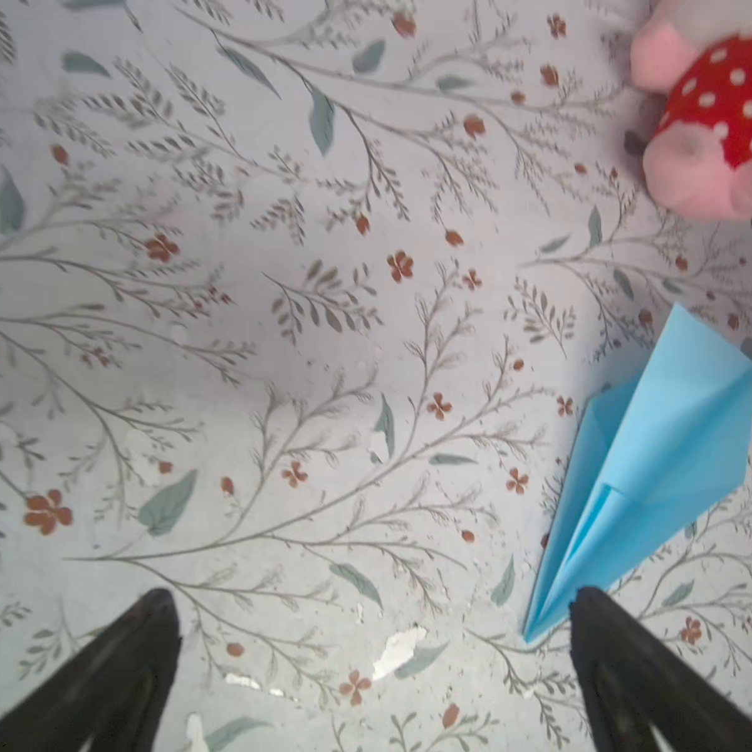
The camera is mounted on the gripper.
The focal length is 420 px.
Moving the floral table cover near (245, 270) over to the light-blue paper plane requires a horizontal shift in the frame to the right.
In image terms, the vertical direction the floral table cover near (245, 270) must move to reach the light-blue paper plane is down.
